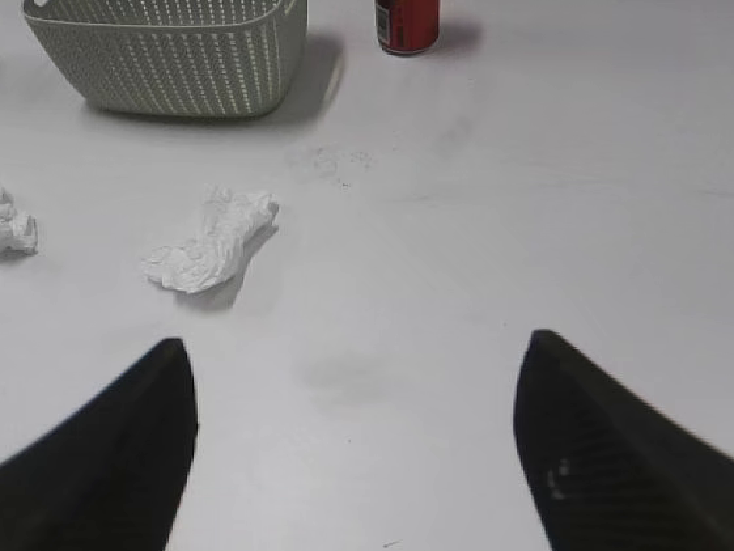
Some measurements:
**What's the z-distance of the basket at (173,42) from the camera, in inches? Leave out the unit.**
17.4

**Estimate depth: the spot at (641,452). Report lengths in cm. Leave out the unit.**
8.1

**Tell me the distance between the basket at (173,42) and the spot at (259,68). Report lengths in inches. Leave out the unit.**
2.4

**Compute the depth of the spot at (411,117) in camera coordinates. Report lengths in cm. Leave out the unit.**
49.9

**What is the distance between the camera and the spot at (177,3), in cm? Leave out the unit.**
57.6

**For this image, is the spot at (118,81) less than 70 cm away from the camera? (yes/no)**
Yes.

